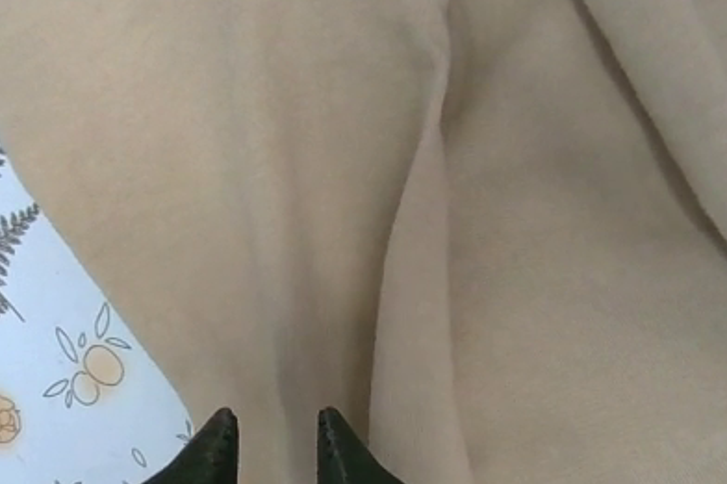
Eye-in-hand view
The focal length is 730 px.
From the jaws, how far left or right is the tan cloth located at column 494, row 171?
I'd say 5 cm right.
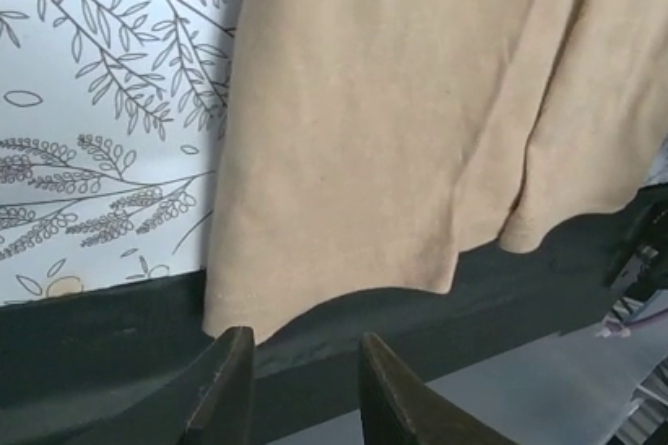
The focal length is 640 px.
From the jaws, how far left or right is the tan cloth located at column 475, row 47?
I'd say 6 cm right.
